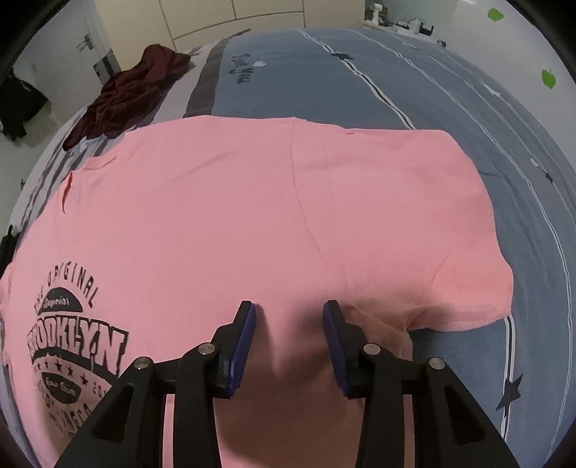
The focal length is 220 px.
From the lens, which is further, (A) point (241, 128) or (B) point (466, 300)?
(A) point (241, 128)

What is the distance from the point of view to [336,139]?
0.179 meters

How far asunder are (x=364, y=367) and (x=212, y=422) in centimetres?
5.6

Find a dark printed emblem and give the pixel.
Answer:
(78, 345)

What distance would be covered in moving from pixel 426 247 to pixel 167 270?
0.176 meters

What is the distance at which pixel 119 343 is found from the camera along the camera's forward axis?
0.116m

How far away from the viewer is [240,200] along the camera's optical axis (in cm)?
15.5

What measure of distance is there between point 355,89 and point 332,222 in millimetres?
222

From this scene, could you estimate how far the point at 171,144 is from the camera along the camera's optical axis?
19.9cm

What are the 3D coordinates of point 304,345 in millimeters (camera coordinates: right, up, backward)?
(9, -51, -112)

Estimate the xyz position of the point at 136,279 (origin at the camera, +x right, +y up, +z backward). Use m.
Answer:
(-0.111, -0.022, -0.137)

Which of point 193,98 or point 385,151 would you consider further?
point 193,98

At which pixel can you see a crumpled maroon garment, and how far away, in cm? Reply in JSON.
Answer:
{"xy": [126, 94], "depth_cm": 23.6}

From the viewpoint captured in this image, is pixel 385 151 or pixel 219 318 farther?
pixel 385 151

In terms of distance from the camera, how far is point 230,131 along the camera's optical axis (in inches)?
7.62

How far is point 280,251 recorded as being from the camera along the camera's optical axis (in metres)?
0.136

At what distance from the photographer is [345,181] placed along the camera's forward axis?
0.513 ft

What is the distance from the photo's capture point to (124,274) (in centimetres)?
13.9

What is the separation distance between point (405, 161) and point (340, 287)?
0.413 ft
